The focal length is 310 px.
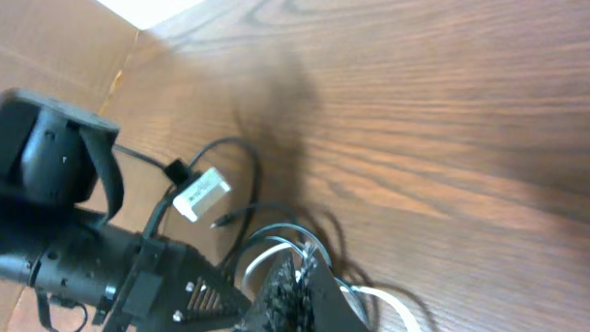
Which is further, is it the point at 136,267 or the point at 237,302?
the point at 237,302

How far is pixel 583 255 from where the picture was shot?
16.6 cm

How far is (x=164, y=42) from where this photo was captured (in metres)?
0.718

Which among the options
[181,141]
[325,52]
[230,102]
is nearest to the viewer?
[325,52]

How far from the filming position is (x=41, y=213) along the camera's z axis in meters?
0.203

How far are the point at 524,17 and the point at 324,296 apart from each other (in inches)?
10.34

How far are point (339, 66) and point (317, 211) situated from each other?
0.154 m

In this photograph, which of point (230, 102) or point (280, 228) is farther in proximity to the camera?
point (230, 102)

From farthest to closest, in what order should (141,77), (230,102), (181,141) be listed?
1. (141,77)
2. (181,141)
3. (230,102)

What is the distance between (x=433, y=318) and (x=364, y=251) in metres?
0.064

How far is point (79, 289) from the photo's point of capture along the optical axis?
0.201 metres

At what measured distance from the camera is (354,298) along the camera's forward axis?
231 millimetres

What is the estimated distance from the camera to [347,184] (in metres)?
0.272

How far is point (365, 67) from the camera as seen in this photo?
306 millimetres

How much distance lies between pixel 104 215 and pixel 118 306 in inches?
2.72

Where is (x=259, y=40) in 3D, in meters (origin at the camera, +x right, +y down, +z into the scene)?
(-0.051, -0.181, 0.449)

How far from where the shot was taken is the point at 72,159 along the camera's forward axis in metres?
0.195

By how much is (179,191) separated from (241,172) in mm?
129

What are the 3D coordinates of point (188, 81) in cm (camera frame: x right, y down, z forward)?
(-19.1, -15.1, 55.7)

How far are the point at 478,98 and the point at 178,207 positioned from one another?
0.780 feet

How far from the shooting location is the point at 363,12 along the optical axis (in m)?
0.334

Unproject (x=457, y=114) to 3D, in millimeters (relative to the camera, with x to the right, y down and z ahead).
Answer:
(121, -38, 232)

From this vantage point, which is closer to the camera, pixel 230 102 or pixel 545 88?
pixel 545 88
